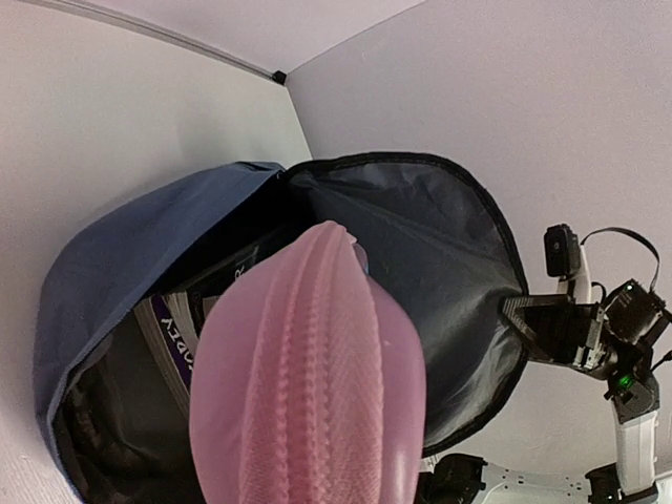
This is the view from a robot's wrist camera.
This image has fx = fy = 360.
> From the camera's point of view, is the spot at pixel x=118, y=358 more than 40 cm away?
no
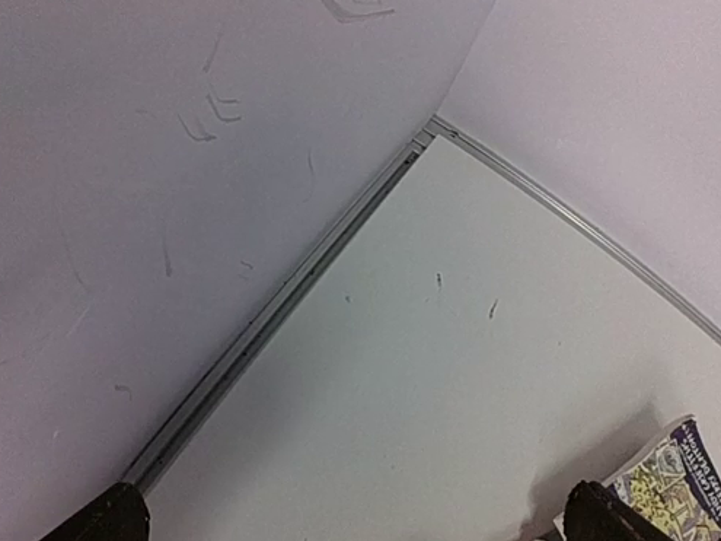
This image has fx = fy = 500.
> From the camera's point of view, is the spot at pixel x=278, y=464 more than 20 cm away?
yes
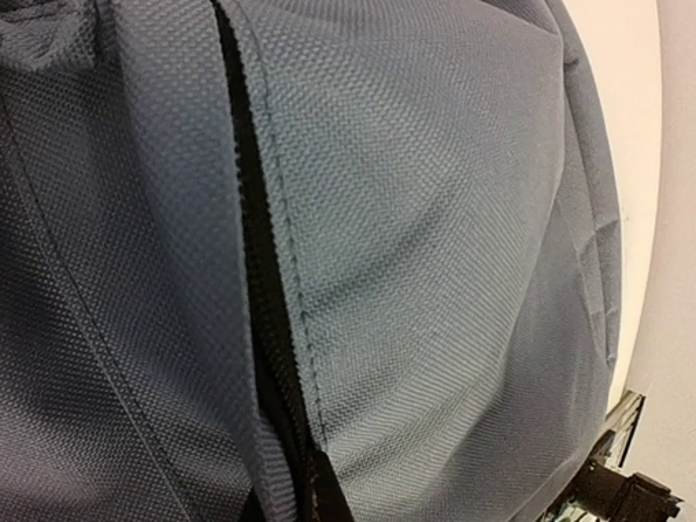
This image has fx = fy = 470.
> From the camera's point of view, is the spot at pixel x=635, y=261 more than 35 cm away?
yes
